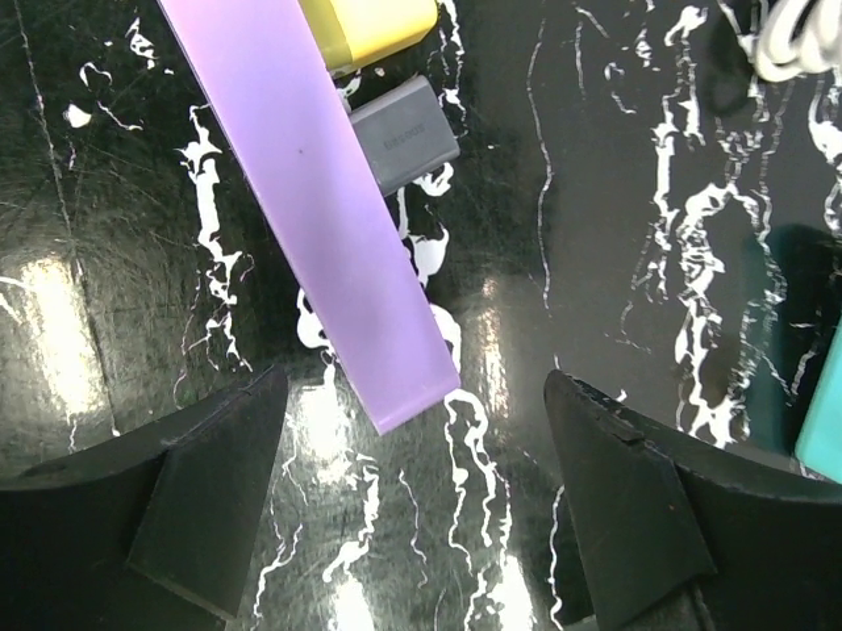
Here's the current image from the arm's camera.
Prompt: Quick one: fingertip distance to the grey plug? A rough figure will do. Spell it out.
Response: Eight centimetres

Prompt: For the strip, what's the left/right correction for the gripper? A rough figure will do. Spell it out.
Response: Three centimetres left

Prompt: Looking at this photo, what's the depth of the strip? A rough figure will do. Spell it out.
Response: Fourteen centimetres

